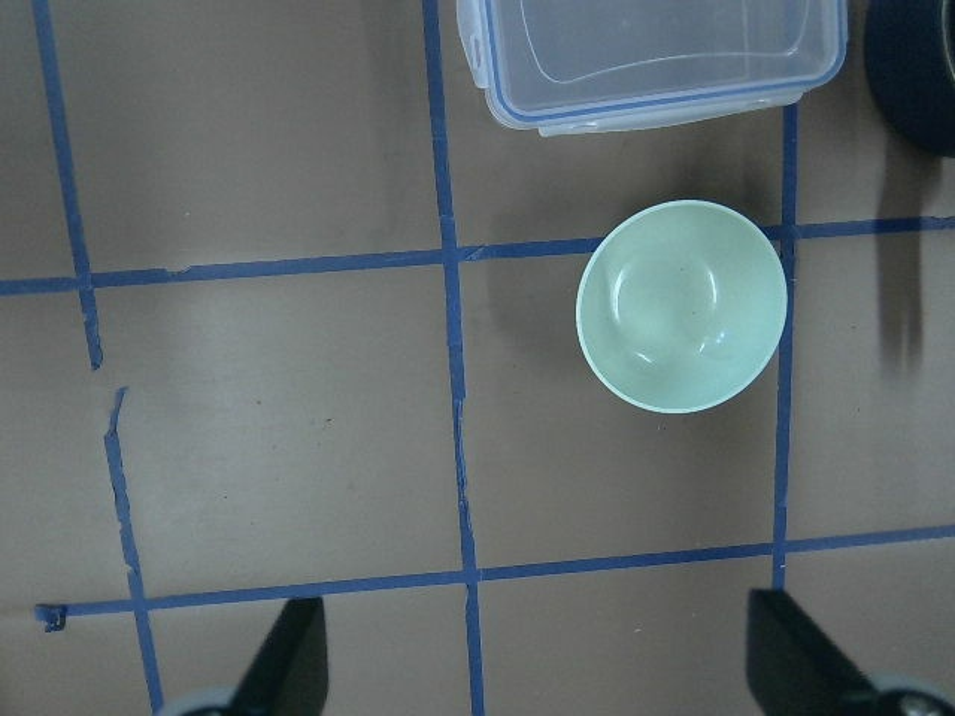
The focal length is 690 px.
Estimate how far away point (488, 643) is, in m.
0.54
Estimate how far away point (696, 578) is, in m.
0.54
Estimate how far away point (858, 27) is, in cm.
46.5
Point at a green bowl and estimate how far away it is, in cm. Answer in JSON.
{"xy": [681, 297], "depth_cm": 48.9}
